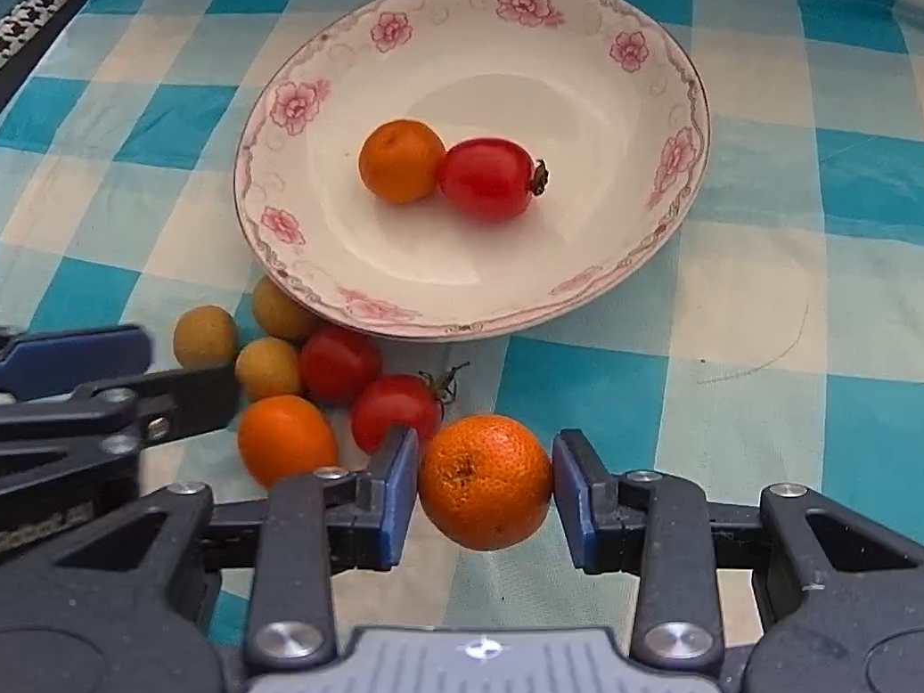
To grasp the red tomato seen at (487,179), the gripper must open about 0.036 m.
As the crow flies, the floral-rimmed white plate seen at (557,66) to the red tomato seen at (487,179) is 0.083 m.
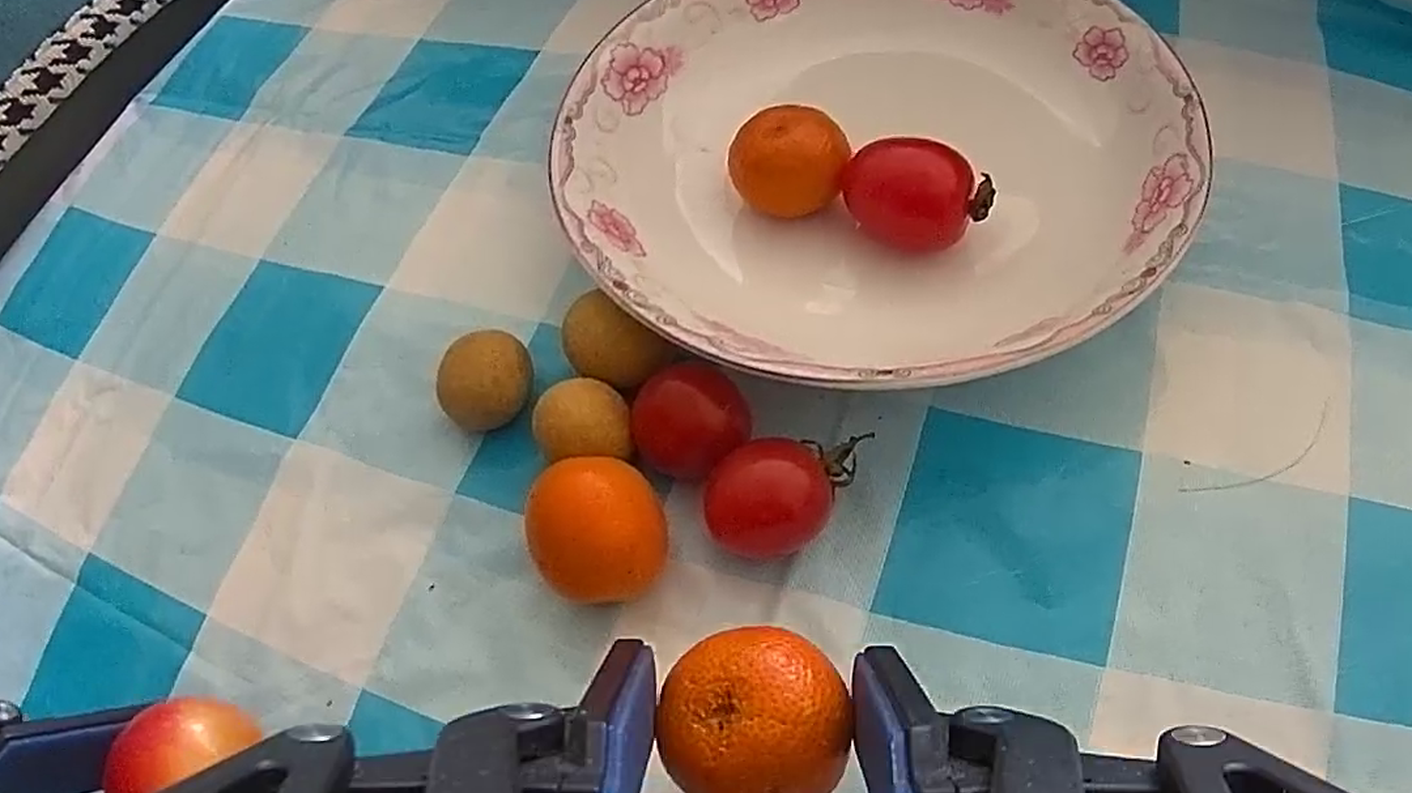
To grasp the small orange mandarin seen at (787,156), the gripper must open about 0.031 m.
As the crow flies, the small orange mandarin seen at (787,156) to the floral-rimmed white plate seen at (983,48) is 0.093 m.
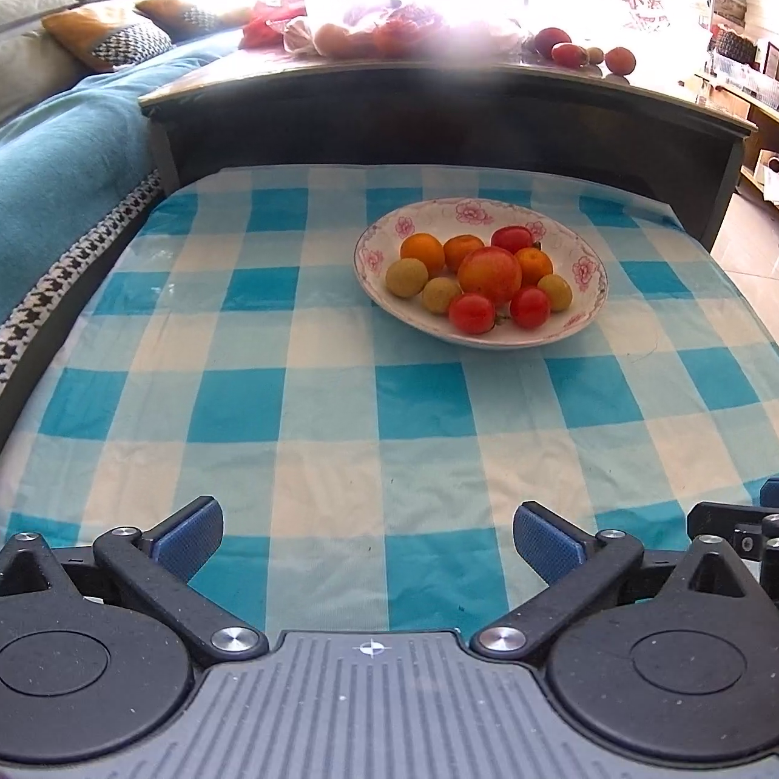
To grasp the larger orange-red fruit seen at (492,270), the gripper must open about 0.042 m.
